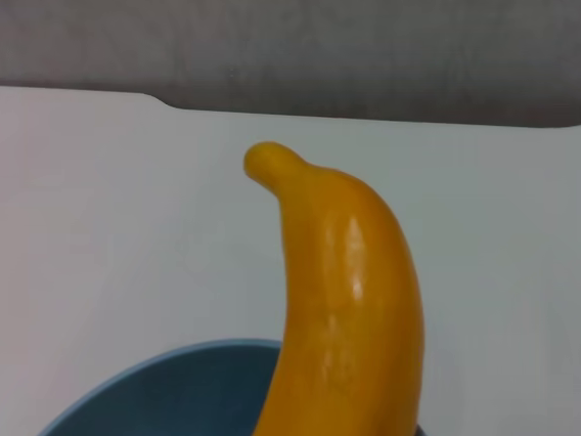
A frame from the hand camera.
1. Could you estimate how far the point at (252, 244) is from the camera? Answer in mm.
about 391 mm
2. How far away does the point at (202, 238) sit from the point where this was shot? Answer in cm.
about 40.3 cm
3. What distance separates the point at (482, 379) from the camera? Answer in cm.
about 29.2 cm
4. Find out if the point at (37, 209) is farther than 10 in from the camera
yes
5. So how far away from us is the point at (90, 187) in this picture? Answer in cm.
about 46.9 cm
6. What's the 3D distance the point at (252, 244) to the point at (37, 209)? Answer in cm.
about 17.3 cm
